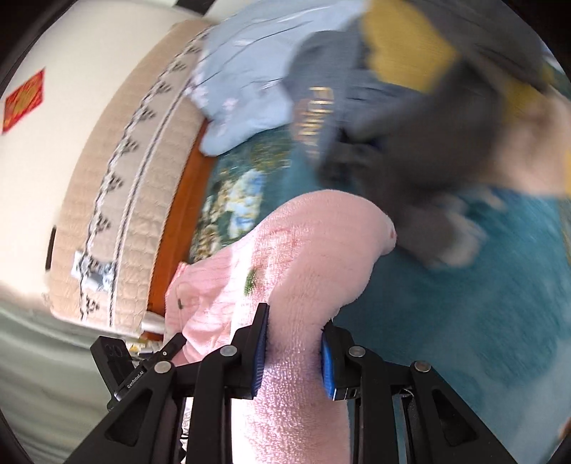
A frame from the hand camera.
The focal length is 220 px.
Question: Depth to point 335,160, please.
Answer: 25.6 cm

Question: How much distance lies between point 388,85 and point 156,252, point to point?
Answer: 86.5 cm

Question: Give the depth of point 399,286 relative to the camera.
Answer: 23.2 cm

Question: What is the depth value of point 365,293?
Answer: 26.4 cm

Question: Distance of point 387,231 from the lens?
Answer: 14.3 cm

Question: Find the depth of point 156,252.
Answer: 74.3 cm

